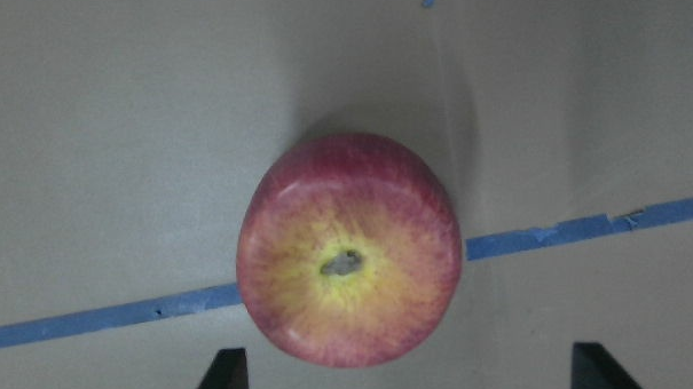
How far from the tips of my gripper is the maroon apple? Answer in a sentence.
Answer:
The gap is 3.9 cm.
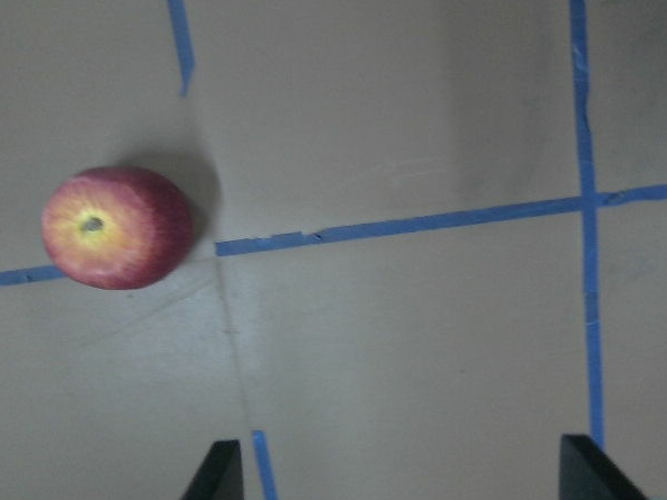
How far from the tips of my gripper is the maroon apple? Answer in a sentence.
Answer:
The gap is 20.8 cm.
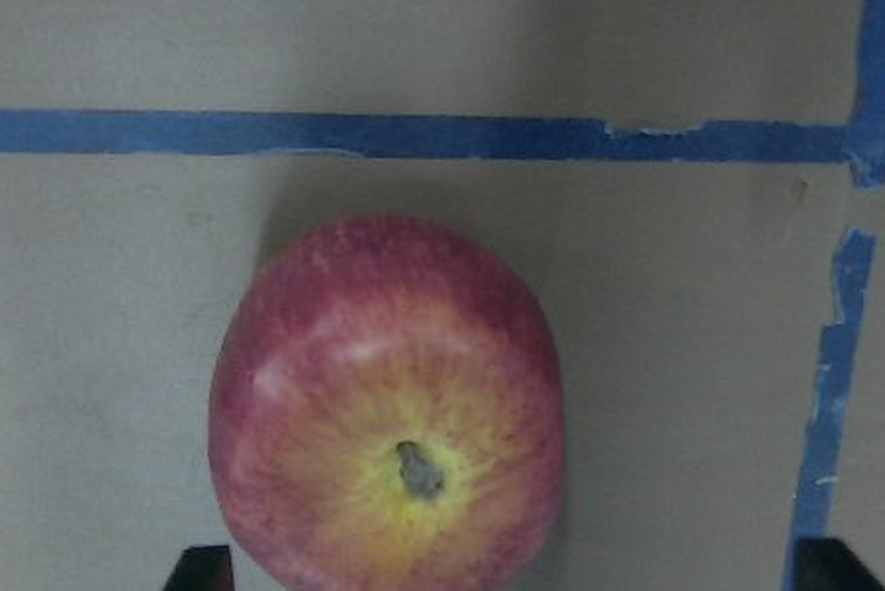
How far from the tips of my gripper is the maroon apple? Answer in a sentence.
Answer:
The gap is 3.7 cm.
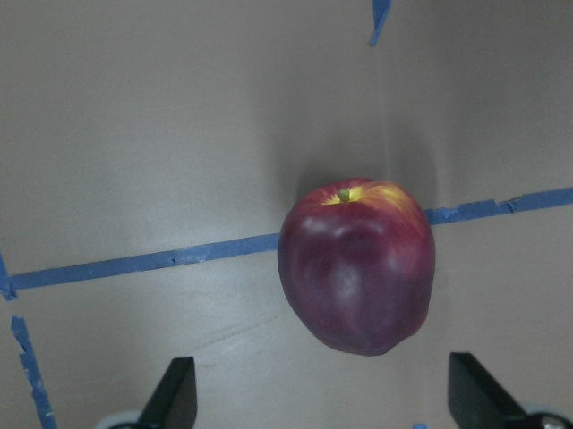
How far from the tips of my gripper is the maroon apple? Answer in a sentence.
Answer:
The gap is 4.8 cm.
